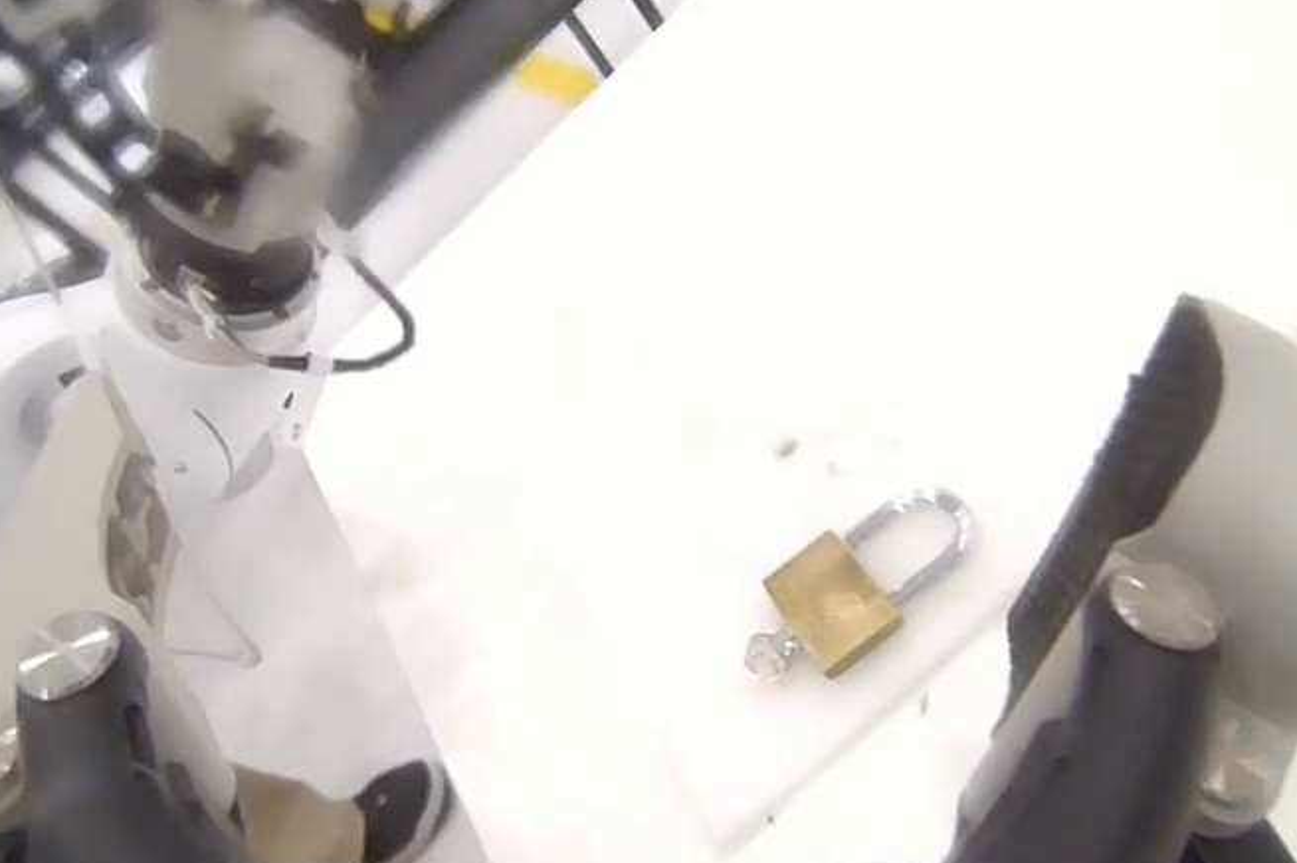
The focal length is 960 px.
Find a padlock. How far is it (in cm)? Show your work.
Pixel: (838, 612)
Endpoints: (747, 668), (964, 505)
Size in pixels = √((964 − 747)² + (668 − 505)²) = 271 px
True size ≈ 10.0 cm
Distance from the camera = focal length × true size / size in pixels = 960 × 10.0 / 271 = 35.4 cm
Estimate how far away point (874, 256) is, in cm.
44.3
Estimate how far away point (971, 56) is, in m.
0.487
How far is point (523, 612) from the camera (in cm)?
43.0
